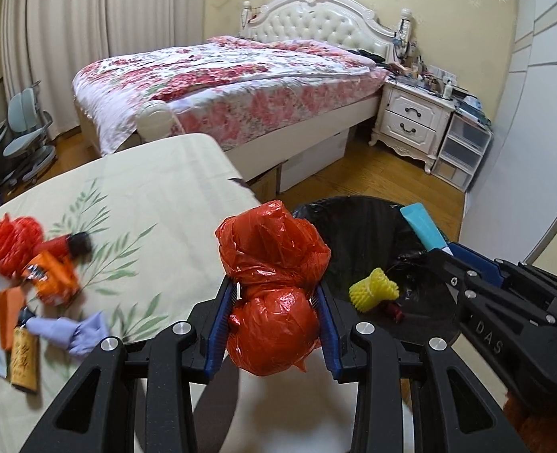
Prompt: depth from camera for the spot at (457, 144)
Roughly is fine. Answer in a sentence.
Response: From the viewpoint of this photo, the spot at (457, 144) is 1.3 m away.

Prompt: Estimate the true distance between the spot at (171, 230) and the spot at (457, 144). Roughly is fine. Answer in a sentence.
Response: The segment joining the spot at (171, 230) and the spot at (457, 144) has a length of 1.9 m.

Prompt: Which is at a greater distance from the camera, the spot at (285, 136) or the spot at (171, 230)? Answer in a sentence.
Response: Between the spot at (285, 136) and the spot at (171, 230), the one lying at greater depth is the spot at (285, 136).

Prompt: Find the depth of the spot at (363, 188). Roughly is fine. Answer in a sentence.
Response: The spot at (363, 188) appears at a camera distance of 1.4 m.

Prompt: depth from camera for the spot at (297, 180)
Roughly is fine. Answer in a sentence.
Response: The spot at (297, 180) appears at a camera distance of 1.3 m.

Prompt: What depth would a depth sensor at the camera report for the spot at (335, 187)? Roughly is fine. Answer in a sentence.
Response: In camera coordinates, the spot at (335, 187) has a depth of 1.3 m.

Prompt: Length of the straight line joining the spot at (297, 180) and the spot at (335, 187)? Roughly is fine. Answer in a sentence.
Response: The real-world distance between the spot at (297, 180) and the spot at (335, 187) is approximately 0.2 m.

